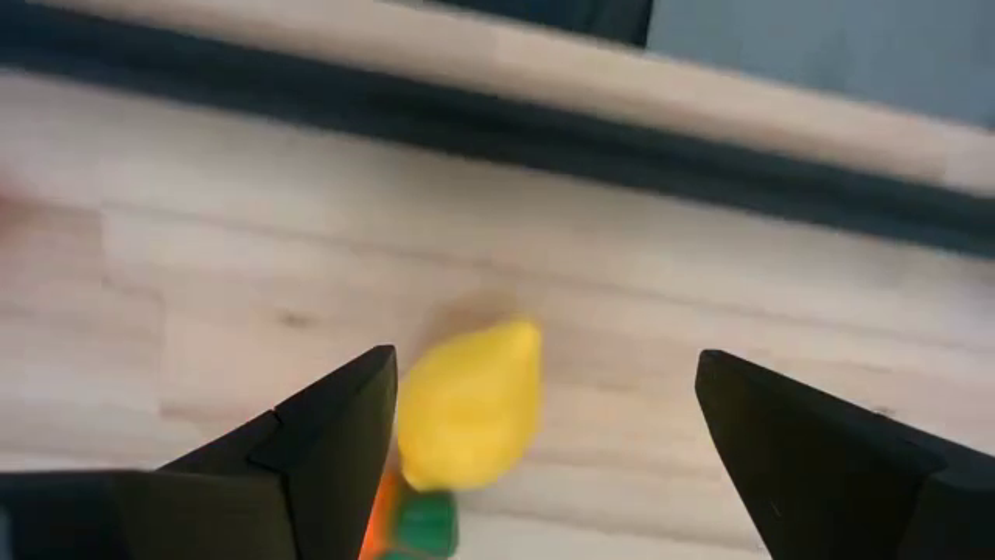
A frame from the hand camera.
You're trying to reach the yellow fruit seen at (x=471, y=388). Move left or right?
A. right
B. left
B
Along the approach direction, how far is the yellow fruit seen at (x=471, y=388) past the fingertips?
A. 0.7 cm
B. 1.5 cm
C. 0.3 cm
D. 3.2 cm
D
